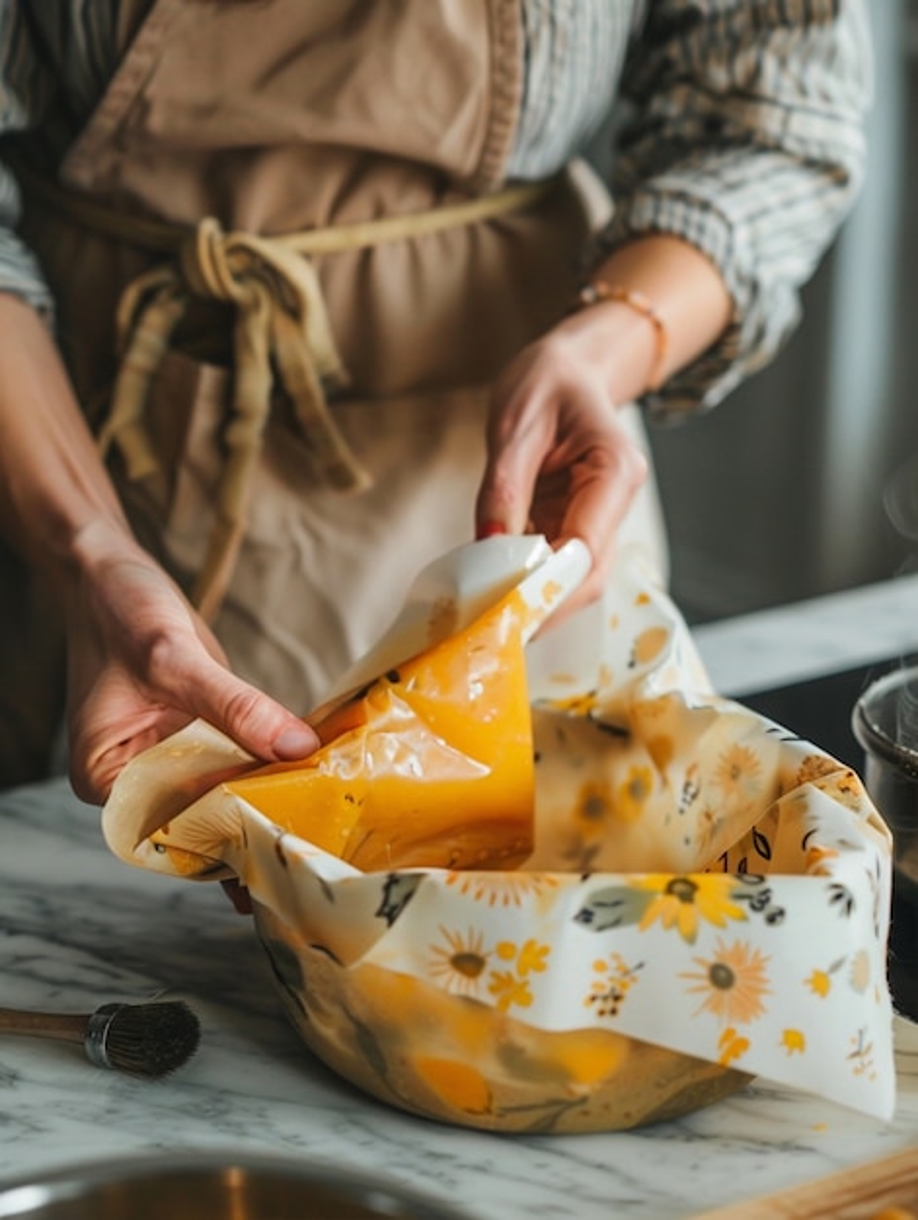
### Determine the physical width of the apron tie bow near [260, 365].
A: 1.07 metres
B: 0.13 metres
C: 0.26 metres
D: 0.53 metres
B

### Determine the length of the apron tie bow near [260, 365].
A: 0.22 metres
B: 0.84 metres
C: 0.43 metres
A

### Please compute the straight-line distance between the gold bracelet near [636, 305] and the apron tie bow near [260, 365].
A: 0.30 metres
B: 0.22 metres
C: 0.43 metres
B

